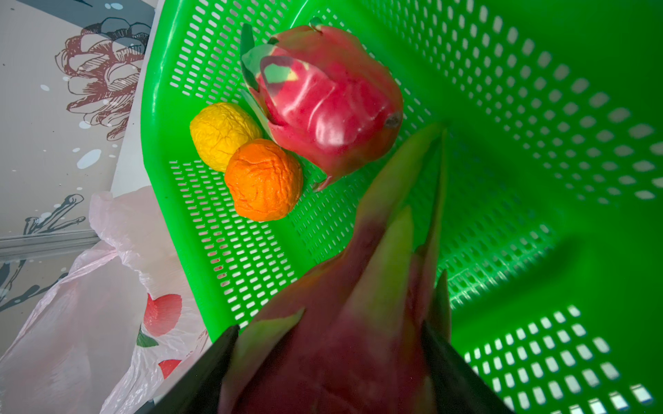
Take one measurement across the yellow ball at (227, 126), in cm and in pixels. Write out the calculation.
Actual size ≈ 6.2 cm
Opposite edges: (199, 154), (244, 111)
Size in pixels = √((244 − 199)² + (154 − 111)²) = 62 px
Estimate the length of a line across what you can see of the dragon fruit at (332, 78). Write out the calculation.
Actual size ≈ 7.4 cm
Opposite edges: (265, 116), (371, 58)
Size in pixels = √((371 − 265)² + (116 − 58)²) = 121 px
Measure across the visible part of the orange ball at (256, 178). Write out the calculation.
Actual size ≈ 6.8 cm
Opposite edges: (227, 167), (300, 194)
Size in pixels = √((300 − 227)² + (194 − 167)²) = 78 px
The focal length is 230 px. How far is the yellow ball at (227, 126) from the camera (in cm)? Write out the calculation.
Distance = focal length × actual size / size in pixels = 230 × 6.2 / 62 = 23.0 cm
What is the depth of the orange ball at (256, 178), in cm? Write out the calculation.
Distance = focal length × actual size / size in pixels = 230 × 6.8 / 78 = 20.1 cm
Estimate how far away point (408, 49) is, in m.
0.173
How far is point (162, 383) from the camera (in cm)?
25.9
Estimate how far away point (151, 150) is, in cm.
24.3
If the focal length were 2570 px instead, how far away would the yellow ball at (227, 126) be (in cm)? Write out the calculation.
Distance = focal length × actual size / size in pixels = 2570 × 6.2 / 62 = 257.0 cm
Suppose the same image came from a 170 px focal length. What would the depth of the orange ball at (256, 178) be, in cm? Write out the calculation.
Distance = focal length × actual size / size in pixels = 170 × 6.8 / 78 = 14.8 cm
